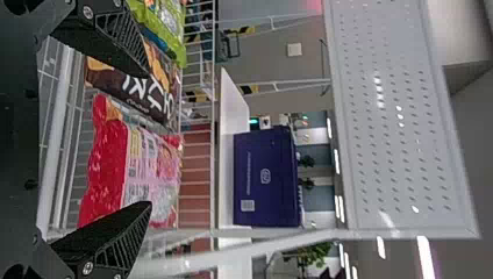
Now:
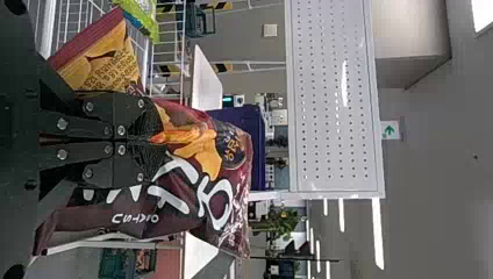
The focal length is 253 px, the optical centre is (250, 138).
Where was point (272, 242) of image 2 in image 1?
[304, 269]
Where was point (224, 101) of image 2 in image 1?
[251, 124]
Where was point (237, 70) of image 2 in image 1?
[263, 91]
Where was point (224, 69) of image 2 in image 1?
[250, 90]
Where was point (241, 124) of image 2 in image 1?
[271, 148]
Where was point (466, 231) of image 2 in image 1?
out of view
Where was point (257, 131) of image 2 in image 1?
[289, 155]
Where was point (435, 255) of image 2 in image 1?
out of view
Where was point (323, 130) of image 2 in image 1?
[385, 153]
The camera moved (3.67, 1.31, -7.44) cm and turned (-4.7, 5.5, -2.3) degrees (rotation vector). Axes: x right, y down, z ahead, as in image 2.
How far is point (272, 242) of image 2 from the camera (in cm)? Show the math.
In image 1: (304, 269)
Lens distortion: small
Without the rotation = (304, 269) rotated by (4.7, -5.5, 2.3) degrees = (273, 244)
Parallax in y = 244 - 242 = 2 px, too small to triangulate
Estimated depth: about 756.3 cm
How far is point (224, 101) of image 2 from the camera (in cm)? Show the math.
In image 1: (251, 124)
Lens distortion: small
Without the rotation = (251, 124) rotated by (4.7, -5.5, 2.3) degrees = (228, 102)
Parallax in x = 228 - 224 = 4 px, too small to triangulate
Estimated depth: about 338.7 cm
